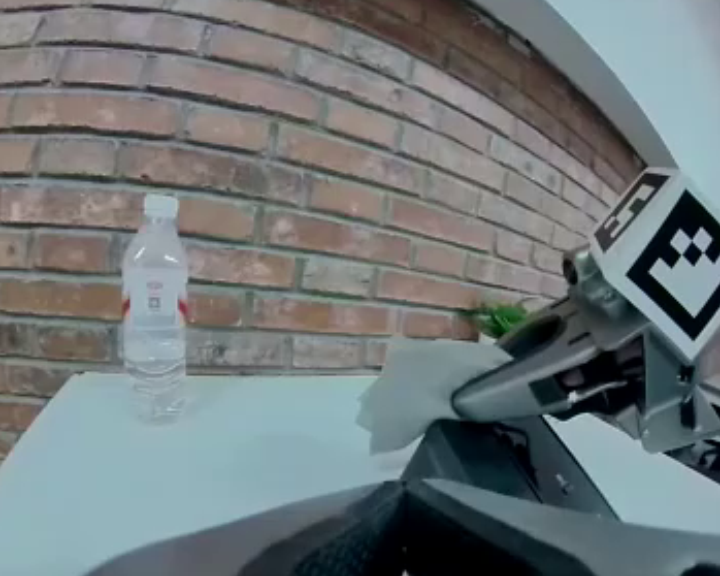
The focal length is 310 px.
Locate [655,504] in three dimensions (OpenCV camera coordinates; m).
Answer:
(0.347, 0.249, 0.217)

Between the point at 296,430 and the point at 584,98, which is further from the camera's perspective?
the point at 584,98

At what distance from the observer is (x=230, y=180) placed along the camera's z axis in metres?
0.40

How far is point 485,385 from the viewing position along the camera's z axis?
18.0cm

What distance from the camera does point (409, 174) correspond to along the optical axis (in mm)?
492

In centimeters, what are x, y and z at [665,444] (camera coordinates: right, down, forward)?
(18.8, 9.2, 12.4)

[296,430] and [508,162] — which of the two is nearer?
[296,430]

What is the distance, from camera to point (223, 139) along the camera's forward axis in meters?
0.39

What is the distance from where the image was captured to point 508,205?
22.89 inches

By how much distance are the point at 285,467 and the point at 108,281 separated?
0.33 metres

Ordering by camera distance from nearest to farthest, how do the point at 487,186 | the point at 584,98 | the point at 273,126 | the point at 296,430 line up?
the point at 296,430
the point at 273,126
the point at 487,186
the point at 584,98

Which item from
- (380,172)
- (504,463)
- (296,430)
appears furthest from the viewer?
(380,172)

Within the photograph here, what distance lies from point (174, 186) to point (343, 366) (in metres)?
0.36

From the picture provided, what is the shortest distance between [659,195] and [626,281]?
48 millimetres

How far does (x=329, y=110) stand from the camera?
430mm

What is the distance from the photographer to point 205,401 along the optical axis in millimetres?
355

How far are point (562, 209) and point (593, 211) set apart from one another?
15.5 centimetres

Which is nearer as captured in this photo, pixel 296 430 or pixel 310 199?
pixel 296 430

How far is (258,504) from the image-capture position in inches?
8.37

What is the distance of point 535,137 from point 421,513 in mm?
727

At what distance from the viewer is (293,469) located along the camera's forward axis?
0.868 ft

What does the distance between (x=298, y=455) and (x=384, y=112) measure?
48.3 centimetres

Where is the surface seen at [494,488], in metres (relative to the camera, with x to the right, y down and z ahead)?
(0.084, 0.126, 0.161)
